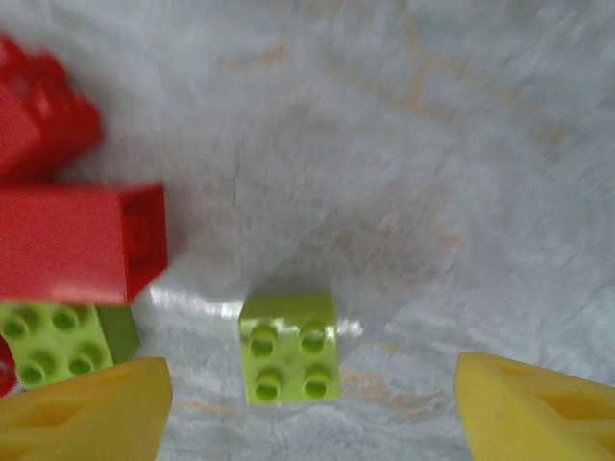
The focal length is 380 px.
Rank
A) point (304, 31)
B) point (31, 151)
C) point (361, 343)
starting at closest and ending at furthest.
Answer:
point (31, 151) < point (304, 31) < point (361, 343)

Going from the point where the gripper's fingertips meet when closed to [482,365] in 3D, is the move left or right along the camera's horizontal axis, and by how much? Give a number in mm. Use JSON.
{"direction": "right", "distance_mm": 37}

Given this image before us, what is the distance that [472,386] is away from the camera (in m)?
0.085

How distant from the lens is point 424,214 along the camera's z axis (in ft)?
0.434

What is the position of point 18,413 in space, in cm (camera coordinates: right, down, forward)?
(-5.2, 3.3, 6.6)

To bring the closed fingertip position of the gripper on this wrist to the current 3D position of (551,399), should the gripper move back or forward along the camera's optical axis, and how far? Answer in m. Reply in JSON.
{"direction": "back", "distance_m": 0.024}

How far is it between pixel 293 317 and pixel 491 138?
90 millimetres

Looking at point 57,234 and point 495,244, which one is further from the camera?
point 495,244

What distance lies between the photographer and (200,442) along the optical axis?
15.0 centimetres

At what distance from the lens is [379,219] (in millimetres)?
132

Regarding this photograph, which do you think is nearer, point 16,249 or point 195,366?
point 16,249

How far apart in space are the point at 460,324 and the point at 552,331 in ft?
0.118

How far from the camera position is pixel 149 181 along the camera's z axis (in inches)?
5.05

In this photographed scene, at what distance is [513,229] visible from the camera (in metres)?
0.134

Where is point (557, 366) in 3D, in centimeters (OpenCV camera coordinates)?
(9.8, 5.3, 14.6)

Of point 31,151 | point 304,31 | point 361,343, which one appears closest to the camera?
point 31,151

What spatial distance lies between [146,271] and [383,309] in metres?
0.084

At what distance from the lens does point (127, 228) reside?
0.106m

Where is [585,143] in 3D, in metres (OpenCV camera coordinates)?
(0.095, -0.030, 0.128)

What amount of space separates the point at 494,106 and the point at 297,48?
0.223ft

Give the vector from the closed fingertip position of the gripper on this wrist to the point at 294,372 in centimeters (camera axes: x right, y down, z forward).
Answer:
(-0.6, 1.1, 2.9)

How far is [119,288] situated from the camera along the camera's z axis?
103 mm

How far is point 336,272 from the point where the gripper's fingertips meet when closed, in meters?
0.048

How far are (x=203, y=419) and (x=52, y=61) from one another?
136 mm

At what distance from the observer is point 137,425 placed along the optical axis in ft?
0.255

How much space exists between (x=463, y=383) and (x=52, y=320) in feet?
0.394
